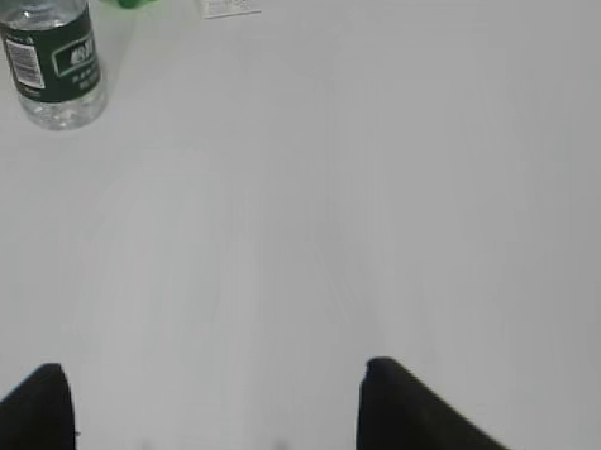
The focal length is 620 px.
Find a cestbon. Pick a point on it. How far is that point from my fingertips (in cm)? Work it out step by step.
Where the fingertips would meet: pixel (219, 410), depth ≈ 12.1 cm
Cestbon: pixel (51, 62), depth ≈ 38.6 cm
Forward = object depth − fingertip depth = 38.6 − 12.1 = 26.5 cm
Right of the fingertips ≈ -10.6 cm
Down from the fingertips ≈ -16.0 cm
Distance = √(forward² + right² + down²) = √(26.5² + (-10.6)² + (-16.0)²) = 32.7 cm
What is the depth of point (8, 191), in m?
0.39
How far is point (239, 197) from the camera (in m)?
0.38
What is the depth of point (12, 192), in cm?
38.5
